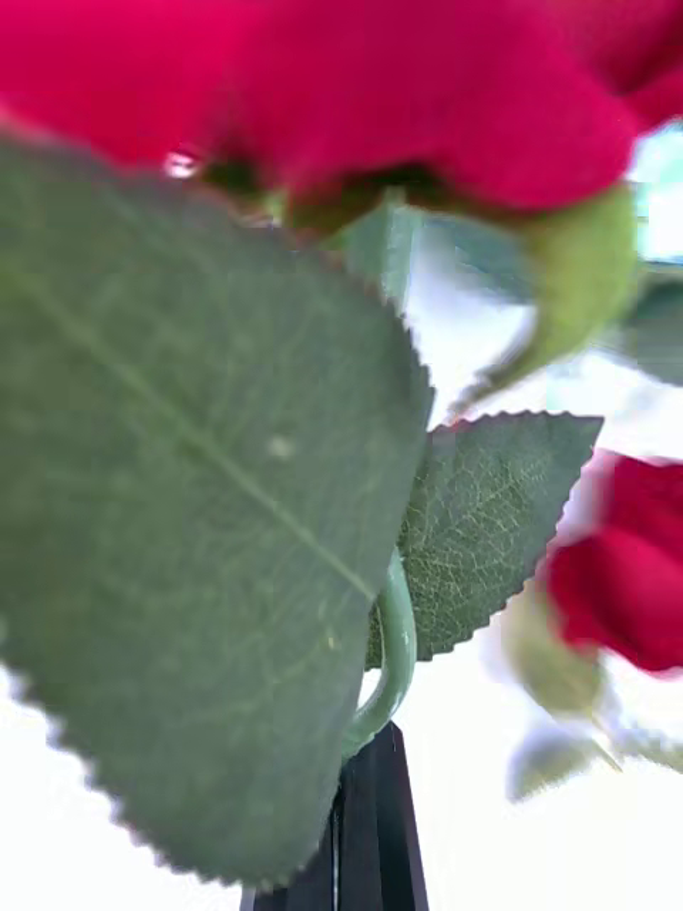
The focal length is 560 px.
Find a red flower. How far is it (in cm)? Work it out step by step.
Location: (629, 584)
Edge pixels: (612, 473), (612, 649)
Span in pixels = 649 - 473 = 176 px
Real span: about 6.5 cm
Distance from the camera = focal length * real span / span in pixels = 560 * 6.5 / 176 = 20.7 cm
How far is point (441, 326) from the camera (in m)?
0.21
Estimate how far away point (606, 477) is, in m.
0.22
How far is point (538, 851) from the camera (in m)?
0.26
